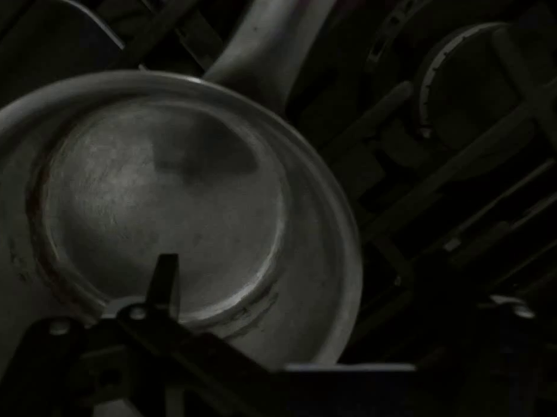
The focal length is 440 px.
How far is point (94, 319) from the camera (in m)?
0.23
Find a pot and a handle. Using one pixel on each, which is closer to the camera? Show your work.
Pot: pixel (132, 166), depth ~ 21.7 cm
Handle: pixel (257, 66), depth ~ 13.1 cm
Comparison: 13.1 < 21.7
Closer: handle
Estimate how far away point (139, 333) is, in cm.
10.6
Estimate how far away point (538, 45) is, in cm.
22.6
